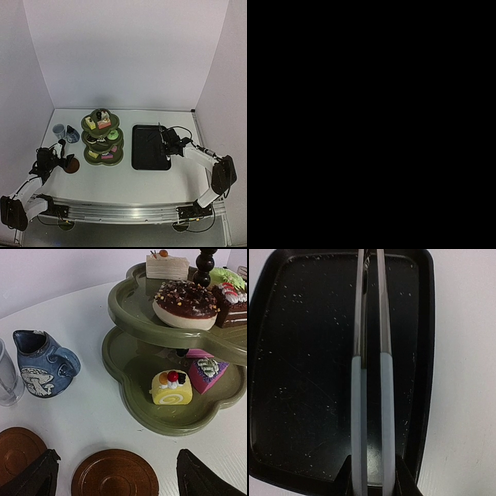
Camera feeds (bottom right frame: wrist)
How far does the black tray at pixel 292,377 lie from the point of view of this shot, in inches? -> 8.0 in.
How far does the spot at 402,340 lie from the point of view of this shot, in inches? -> 8.0 in.
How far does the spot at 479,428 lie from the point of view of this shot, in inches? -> 7.6 in.
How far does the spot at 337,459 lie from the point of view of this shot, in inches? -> 7.6 in.
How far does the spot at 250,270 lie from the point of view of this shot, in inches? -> 8.9 in.
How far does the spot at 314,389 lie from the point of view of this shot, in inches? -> 7.9 in.
